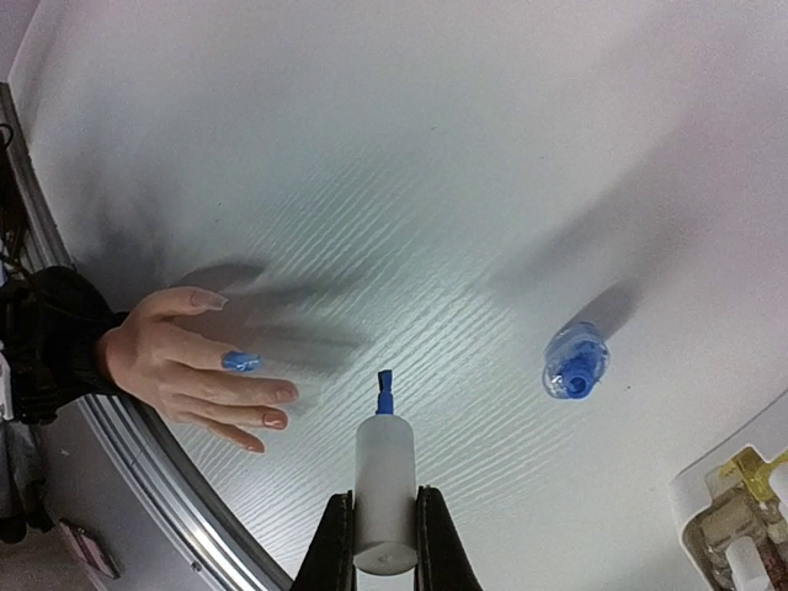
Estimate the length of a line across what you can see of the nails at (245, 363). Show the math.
True size: about 1.8 cm
Opposite edges: (223, 359), (260, 366)
Apparent size = sqrt((260 - 223)^2 + (366 - 359)^2) = 38 px
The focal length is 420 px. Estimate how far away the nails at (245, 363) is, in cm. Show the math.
Distance = focal length * true size / apparent size = 420 * 1.8 / 38 = 19.9 cm
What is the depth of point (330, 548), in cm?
6.9
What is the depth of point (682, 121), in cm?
15.5
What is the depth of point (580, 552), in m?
0.209
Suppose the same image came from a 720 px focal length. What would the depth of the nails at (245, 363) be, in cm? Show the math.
Distance = focal length * true size / apparent size = 720 * 1.8 / 38 = 34.1 cm
